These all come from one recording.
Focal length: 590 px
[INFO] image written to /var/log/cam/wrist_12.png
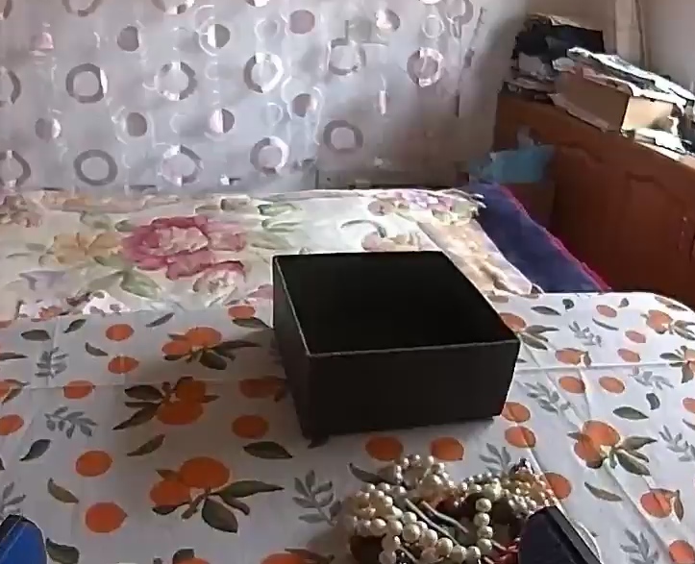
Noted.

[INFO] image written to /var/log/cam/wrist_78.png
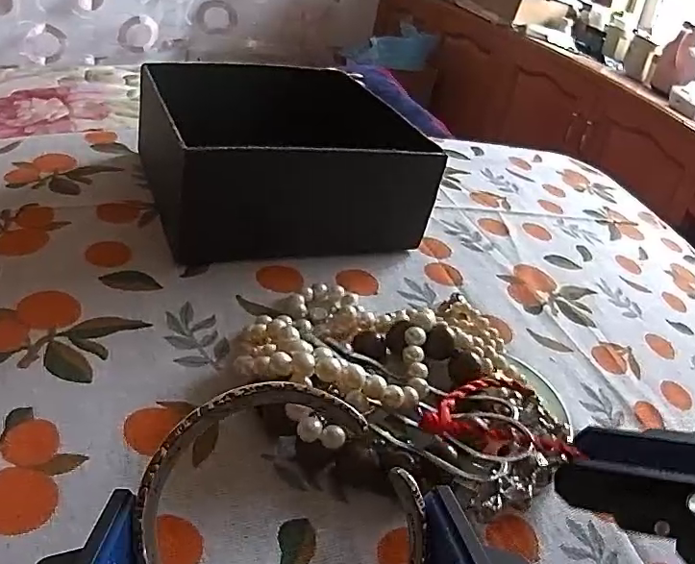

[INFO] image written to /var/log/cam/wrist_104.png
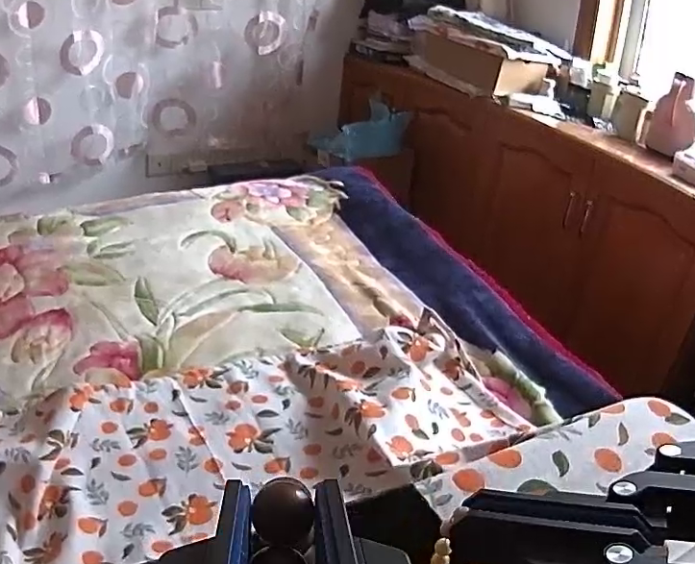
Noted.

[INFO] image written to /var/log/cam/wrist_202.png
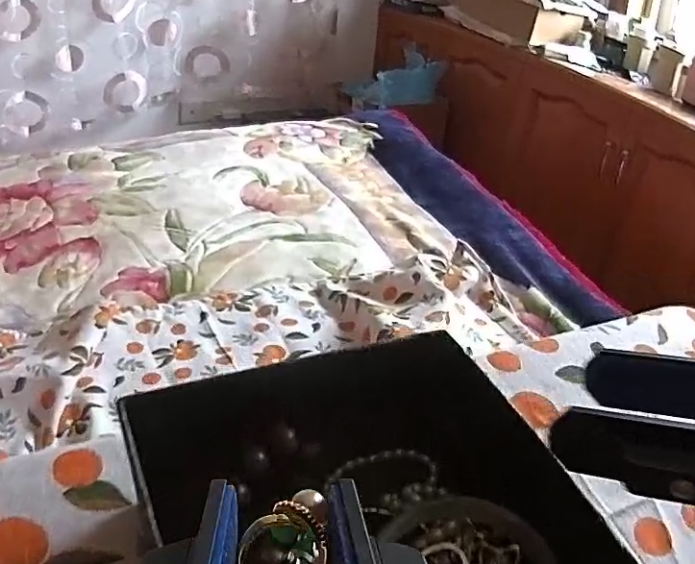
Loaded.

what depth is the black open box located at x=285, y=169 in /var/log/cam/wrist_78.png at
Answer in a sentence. The estimated depth of the black open box located at x=285, y=169 in /var/log/cam/wrist_78.png from the camera is 0.25 m.
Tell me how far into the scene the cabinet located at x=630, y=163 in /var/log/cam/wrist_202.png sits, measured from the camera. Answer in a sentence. The distance between the camera and the cabinet located at x=630, y=163 in /var/log/cam/wrist_202.png comes out to 1.35 m.
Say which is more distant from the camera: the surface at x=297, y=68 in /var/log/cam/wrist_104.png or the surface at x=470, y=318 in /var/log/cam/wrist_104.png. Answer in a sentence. Between the surface at x=297, y=68 in /var/log/cam/wrist_104.png and the surface at x=470, y=318 in /var/log/cam/wrist_104.png, the object deeper in the scene is the surface at x=297, y=68 in /var/log/cam/wrist_104.png.
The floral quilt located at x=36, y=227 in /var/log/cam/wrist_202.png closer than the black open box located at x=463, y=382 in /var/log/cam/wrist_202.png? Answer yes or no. No.
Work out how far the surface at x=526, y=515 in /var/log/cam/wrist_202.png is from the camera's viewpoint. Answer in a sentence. Judging by eye, the surface at x=526, y=515 in /var/log/cam/wrist_202.png is 0.19 m from the camera.
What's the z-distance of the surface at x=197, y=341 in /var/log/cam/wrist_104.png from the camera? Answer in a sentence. From where the picture was taken, the surface at x=197, y=341 in /var/log/cam/wrist_104.png is about 0.84 m away.
